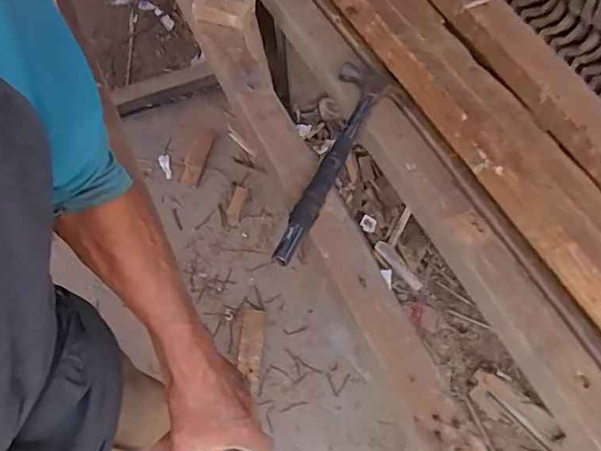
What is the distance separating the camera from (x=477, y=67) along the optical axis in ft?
2.397

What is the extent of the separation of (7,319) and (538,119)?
658mm

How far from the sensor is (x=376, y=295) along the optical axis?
1.965 feet

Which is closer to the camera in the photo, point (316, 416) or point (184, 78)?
point (316, 416)

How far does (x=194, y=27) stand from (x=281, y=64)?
2.668ft

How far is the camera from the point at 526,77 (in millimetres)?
690

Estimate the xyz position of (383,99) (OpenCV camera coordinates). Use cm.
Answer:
(11.7, -18.2, 73.7)

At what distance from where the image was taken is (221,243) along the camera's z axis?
57.19 inches

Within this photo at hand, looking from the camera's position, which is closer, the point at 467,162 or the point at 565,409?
the point at 565,409

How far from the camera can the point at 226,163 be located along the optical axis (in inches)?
61.58

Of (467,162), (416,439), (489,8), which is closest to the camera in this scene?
(416,439)

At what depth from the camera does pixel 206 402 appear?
0.458 metres

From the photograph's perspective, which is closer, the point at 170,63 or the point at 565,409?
the point at 565,409

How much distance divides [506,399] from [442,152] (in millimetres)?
906

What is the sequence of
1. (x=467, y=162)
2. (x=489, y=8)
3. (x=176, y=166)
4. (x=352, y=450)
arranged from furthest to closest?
(x=176, y=166)
(x=352, y=450)
(x=489, y=8)
(x=467, y=162)

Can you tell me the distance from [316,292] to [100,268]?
100.8cm

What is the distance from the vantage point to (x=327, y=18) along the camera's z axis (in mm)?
827

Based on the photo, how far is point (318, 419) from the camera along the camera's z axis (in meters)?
1.259

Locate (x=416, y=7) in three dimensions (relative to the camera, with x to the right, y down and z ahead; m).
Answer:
(0.177, -0.339, 0.802)

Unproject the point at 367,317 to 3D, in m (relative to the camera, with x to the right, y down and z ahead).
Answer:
(0.076, 0.108, 0.589)

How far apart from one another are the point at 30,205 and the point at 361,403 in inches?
45.46

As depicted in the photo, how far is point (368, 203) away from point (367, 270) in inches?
38.12

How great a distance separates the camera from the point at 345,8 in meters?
0.791
